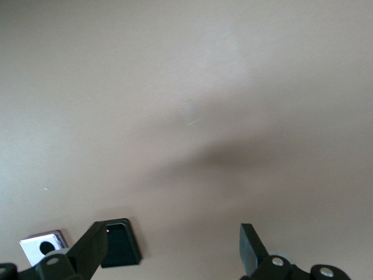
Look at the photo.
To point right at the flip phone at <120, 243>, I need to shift 10.2 centimetres to the left and 12.4 centimetres down.
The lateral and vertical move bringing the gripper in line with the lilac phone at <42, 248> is 24.8 centimetres to the left and 14.4 centimetres down.
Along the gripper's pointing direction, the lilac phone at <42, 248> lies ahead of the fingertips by 22.0 centimetres.
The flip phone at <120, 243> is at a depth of 37.2 centimetres.
